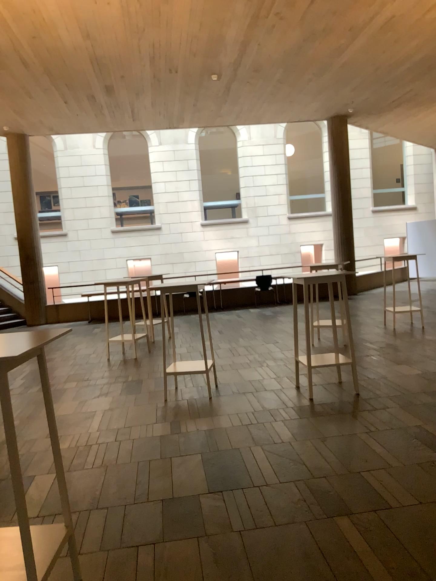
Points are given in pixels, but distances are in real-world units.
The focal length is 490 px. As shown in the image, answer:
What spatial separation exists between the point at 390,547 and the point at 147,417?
259cm

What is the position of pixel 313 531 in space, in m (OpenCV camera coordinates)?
(0.48, 1.24, 2.49)

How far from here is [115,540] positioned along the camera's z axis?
2.55m

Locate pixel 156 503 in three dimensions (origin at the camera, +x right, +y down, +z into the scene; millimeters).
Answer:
(-369, 1277, 2885)

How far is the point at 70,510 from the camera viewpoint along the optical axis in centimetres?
286

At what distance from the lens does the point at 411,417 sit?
3883 mm

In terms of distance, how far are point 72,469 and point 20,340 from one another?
1891 millimetres

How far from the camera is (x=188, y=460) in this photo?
3.45 metres

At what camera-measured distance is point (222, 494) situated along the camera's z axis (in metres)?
2.93

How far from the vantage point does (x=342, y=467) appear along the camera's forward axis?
3146 mm

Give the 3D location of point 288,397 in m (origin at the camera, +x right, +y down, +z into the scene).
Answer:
(0.67, 1.04, 4.67)

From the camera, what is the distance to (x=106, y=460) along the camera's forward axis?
11.7ft

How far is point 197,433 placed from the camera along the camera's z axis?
3951 millimetres

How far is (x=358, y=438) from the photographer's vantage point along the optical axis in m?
3.59

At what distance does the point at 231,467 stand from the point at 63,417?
2.02 m
